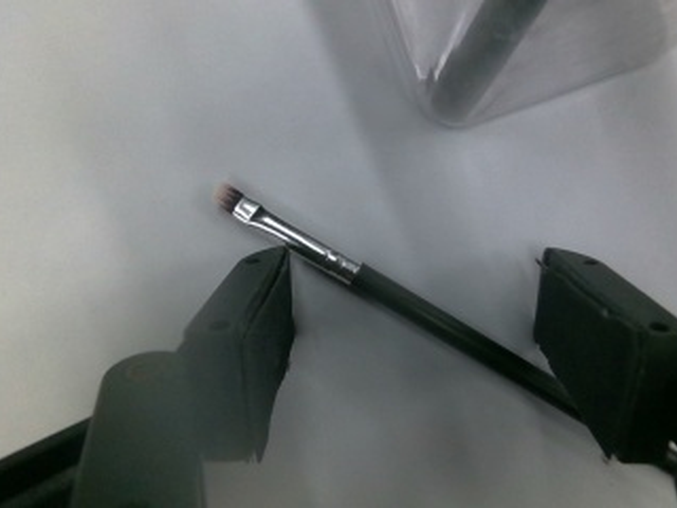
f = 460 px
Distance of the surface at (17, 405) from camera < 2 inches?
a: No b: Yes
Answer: a
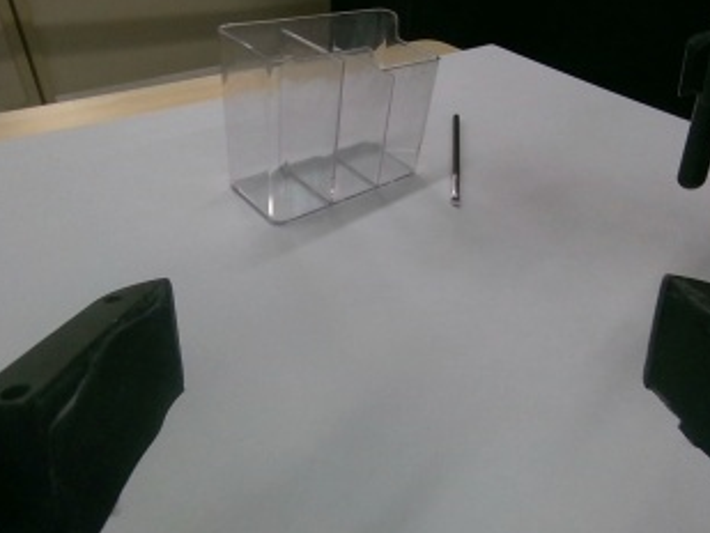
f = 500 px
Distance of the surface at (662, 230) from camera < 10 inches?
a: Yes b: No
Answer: b
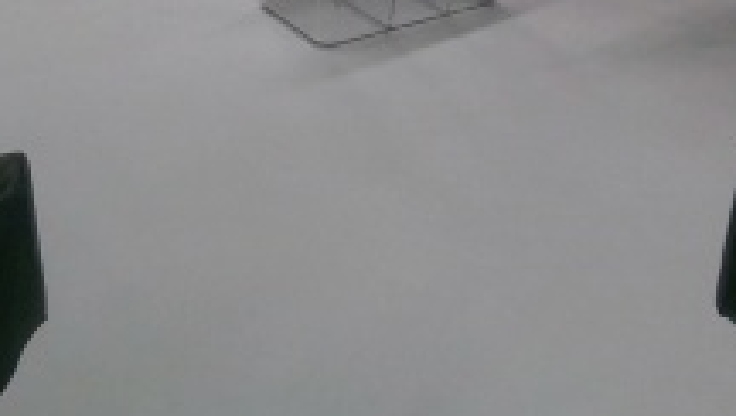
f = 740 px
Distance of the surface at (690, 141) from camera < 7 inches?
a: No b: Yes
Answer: a
